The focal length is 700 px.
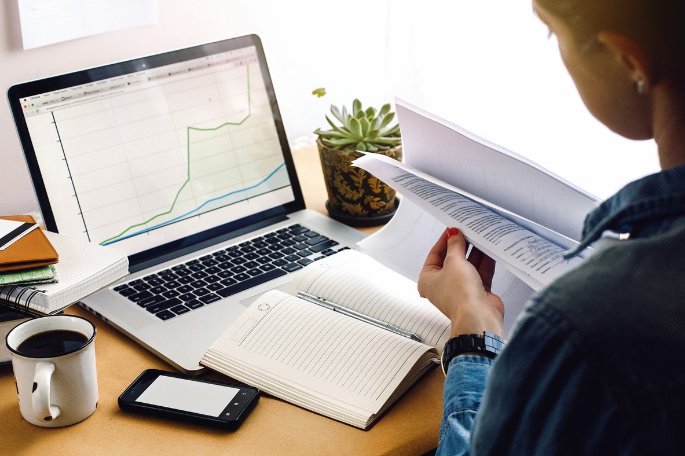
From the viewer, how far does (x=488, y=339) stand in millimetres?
692

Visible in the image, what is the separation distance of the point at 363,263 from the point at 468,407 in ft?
1.11

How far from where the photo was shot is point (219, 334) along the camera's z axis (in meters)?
0.85

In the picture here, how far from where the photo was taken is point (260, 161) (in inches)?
45.2

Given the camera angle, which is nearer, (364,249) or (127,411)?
(127,411)

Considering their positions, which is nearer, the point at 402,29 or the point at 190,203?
the point at 190,203

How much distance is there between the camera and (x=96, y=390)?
0.73 m

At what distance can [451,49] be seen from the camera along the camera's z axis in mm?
1328

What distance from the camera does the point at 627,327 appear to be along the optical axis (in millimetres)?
364

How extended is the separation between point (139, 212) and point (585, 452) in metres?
0.79

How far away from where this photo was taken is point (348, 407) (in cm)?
71

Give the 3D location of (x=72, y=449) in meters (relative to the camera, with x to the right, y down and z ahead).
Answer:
(-0.26, 0.22, 0.68)

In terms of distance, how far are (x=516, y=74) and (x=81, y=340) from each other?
2.77 ft

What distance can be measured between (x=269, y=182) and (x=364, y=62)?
0.57 m

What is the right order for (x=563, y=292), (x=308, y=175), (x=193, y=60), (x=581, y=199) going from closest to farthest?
(x=563, y=292)
(x=581, y=199)
(x=193, y=60)
(x=308, y=175)

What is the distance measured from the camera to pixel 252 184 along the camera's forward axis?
1.14 metres

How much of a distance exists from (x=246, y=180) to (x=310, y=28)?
0.49 m

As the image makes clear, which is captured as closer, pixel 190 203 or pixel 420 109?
pixel 420 109

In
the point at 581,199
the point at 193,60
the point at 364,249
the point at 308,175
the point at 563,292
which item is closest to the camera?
the point at 563,292

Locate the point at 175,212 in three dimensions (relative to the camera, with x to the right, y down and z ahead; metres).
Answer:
(-0.25, -0.02, 1.07)

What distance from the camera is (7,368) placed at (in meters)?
0.79

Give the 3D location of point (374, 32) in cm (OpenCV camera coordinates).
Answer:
(7, -44, 157)

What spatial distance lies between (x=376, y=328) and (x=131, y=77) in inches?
21.2
